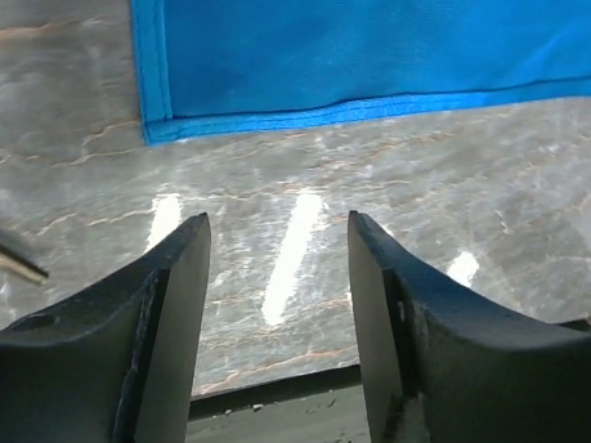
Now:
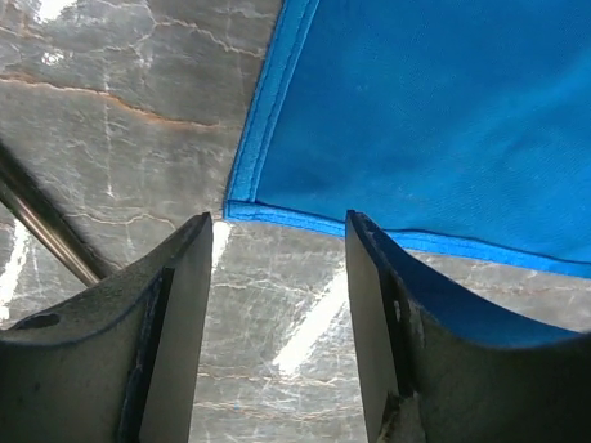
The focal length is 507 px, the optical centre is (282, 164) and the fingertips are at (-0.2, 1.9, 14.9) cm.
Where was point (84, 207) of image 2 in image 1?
out of view
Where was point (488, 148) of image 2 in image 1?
out of view
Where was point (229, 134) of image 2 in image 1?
[69, 32]
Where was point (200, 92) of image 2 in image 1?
out of view
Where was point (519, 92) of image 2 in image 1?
out of view
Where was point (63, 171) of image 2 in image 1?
out of view
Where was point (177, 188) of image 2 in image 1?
[32, 114]
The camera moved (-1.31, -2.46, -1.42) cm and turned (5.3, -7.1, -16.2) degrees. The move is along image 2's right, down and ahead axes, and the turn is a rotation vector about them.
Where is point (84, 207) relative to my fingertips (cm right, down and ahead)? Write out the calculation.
In image 1: out of view, so can't triangulate
Depth ~ 16.2 cm
Right of the camera = (x - centre x) * depth / focal length = (84 - 282) * 16.2 / 507 = -6.3 cm
Down from the camera = (y - centre y) * depth / focal length = (207 - 164) * 16.2 / 507 = 1.4 cm
From the fingertips = (right, down, depth) - fingertips = (-6.3, 1.4, 16.2) - (-0.2, 1.9, 14.9) = (-6.1, -0.5, 1.3) cm
If I closed now, would that point be between the fingertips? no
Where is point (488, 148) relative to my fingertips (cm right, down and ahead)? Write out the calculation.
In image 1: out of view, so can't triangulate
Depth ~ 16.3 cm
Right of the camera = (x - centre x) * depth / focal length = (488 - 282) * 16.3 / 507 = 6.6 cm
Down from the camera = (y - centre y) * depth / focal length = (148 - 164) * 16.3 / 507 = -0.5 cm
From the fingertips = (right, down, depth) - fingertips = (6.6, -0.5, 16.3) - (-0.2, 1.9, 14.9) = (6.8, -2.4, 1.4) cm
If I closed now, would that point be between the fingertips? no
